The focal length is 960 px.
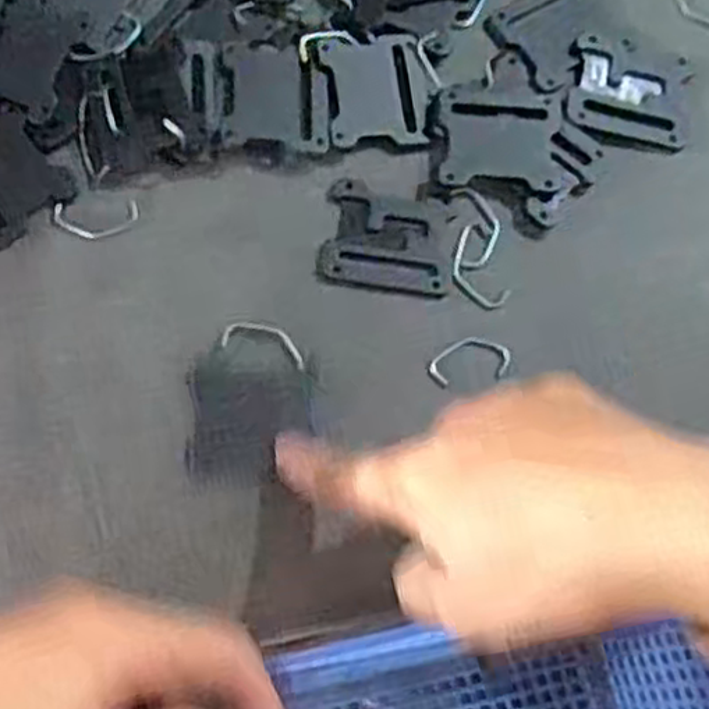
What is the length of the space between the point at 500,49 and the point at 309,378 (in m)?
0.170

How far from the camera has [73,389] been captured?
0.360m

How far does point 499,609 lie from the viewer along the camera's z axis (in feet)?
0.833

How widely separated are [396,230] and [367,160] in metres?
0.032

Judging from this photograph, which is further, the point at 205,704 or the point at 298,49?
the point at 298,49

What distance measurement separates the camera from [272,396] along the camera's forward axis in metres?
0.361

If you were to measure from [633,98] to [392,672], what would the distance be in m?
0.278

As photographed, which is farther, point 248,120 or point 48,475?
point 248,120

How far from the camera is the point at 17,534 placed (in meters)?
0.335

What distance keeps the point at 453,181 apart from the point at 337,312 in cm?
7.4

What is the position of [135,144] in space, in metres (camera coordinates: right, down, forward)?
(-0.088, -0.084, 0.382)

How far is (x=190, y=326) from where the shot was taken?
370mm

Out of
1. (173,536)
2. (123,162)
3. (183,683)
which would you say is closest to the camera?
(183,683)

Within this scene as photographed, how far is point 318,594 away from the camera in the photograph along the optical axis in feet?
1.146

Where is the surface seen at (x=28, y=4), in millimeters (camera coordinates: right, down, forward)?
(-137, -146, 396)

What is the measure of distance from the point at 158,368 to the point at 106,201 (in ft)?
0.240

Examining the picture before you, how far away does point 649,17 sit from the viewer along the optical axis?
0.436 metres

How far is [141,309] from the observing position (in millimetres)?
372

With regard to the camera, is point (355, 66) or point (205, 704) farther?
point (355, 66)

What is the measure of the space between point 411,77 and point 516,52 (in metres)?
0.049

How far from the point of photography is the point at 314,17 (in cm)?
41.5

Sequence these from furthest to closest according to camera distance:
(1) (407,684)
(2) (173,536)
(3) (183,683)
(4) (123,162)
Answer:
(1) (407,684), (4) (123,162), (2) (173,536), (3) (183,683)

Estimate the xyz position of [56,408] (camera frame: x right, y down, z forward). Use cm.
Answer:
(-11.4, 2.1, 35.6)
